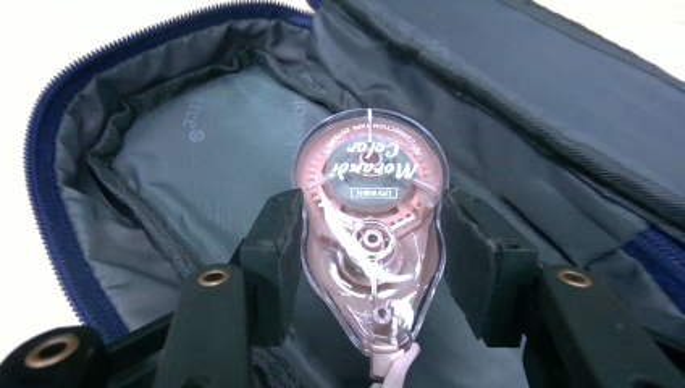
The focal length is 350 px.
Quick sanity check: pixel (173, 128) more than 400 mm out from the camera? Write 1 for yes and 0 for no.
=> 0
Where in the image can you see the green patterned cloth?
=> I can't spot any green patterned cloth.
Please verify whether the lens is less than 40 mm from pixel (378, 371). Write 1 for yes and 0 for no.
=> 0
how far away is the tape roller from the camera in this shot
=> Approx. 92 mm.
